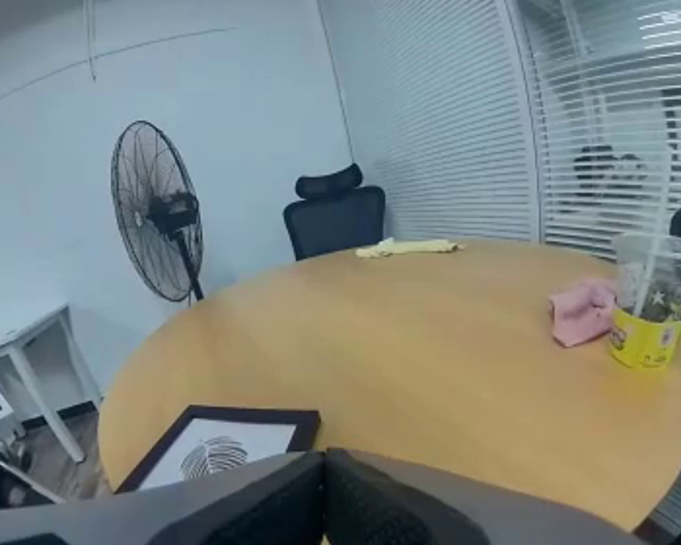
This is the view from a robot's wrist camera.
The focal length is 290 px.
Input: What's the depth of the surface at column 345, row 394 in this frame in inches?
Output: 11.4
Input: Tell me the depth offset from the surface at column 357, row 326 to the surface at column 141, row 327. [inches]
Output: 45.3
Input: which is nearer, the surface at column 551, row 145 or the surface at column 323, row 409
Output: surface at column 323, row 409
Input: Tell me how far into the scene the surface at column 543, row 355 sits, measured from the camera. [inches]
Output: 11.0
Input: From where this photo was taken, how far away is the surface at column 481, row 472 in inches?
Output: 6.7
